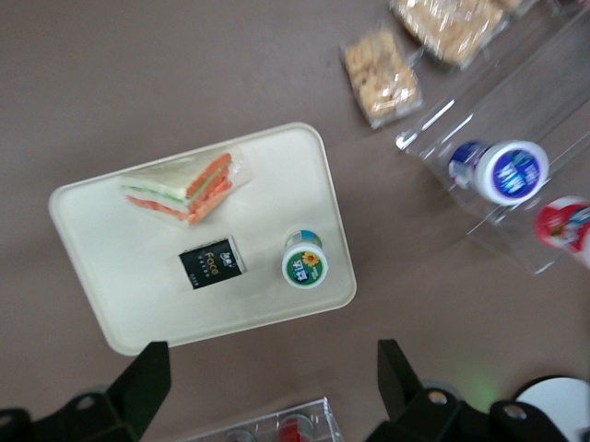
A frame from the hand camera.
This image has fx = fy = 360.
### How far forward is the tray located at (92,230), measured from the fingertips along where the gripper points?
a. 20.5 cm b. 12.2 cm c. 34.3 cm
c.

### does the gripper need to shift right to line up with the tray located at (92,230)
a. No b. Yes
a.

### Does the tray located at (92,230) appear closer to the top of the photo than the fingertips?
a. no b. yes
b.

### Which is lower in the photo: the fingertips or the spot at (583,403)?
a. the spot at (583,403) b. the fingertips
a.

